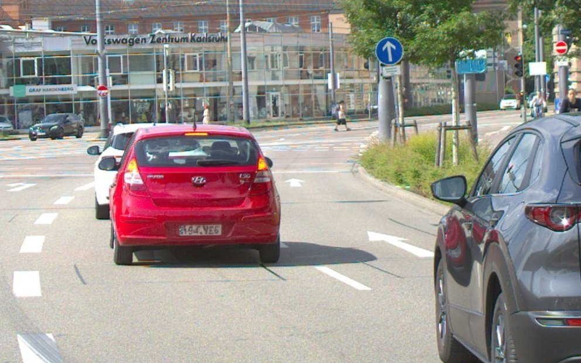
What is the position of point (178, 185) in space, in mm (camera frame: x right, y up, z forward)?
(-1127, -41, 20318)

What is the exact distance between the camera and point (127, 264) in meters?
20.8

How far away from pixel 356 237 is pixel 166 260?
4.50 meters

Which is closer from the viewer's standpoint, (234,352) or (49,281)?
(234,352)

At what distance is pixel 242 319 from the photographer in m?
15.2

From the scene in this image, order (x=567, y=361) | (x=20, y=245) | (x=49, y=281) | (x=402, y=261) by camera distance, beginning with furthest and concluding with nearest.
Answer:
(x=20, y=245), (x=402, y=261), (x=49, y=281), (x=567, y=361)

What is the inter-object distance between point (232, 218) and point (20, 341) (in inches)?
259

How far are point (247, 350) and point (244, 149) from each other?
7.85 m

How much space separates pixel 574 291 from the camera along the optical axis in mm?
8895

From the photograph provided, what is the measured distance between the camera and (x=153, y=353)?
13.1 meters

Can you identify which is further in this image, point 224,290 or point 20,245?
point 20,245

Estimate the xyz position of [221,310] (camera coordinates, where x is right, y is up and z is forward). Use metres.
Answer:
(-0.55, -1.02, 16.03)

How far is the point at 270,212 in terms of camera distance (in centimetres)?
2033

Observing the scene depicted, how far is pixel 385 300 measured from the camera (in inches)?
658

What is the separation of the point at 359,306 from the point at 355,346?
107 inches

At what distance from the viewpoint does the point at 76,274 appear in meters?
19.5

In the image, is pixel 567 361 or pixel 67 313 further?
pixel 67 313

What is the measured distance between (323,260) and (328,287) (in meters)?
3.05

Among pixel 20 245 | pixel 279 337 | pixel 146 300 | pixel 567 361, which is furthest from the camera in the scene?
pixel 20 245

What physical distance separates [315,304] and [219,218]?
13.4 ft

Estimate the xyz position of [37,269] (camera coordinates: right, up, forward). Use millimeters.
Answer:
(-2569, -885, 20272)

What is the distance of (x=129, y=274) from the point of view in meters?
19.6

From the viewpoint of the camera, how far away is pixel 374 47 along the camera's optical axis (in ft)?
154
